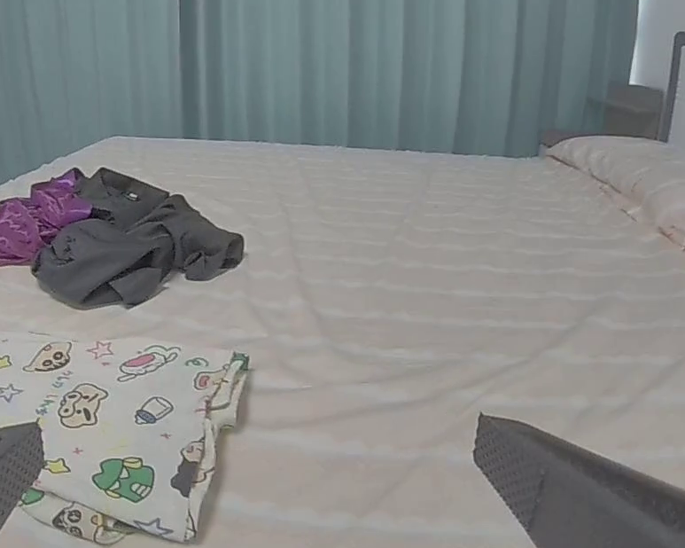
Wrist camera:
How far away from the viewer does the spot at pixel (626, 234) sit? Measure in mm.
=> 887 millimeters
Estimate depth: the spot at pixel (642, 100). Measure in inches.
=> 58.6 inches
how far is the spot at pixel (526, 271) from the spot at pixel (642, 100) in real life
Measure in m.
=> 1.254 meters
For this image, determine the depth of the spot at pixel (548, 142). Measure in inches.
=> 69.5 inches
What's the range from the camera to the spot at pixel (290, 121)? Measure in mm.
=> 1739 millimeters
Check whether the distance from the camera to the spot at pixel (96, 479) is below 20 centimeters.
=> Nope
